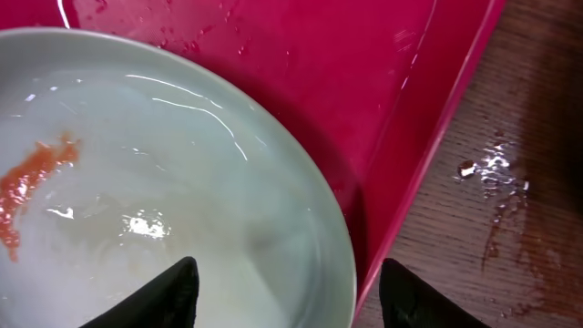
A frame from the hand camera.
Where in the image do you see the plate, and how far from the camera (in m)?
x=164, y=182, 0.11 metres
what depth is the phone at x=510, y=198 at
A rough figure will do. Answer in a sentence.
I can't tell, because I don't see any phone.
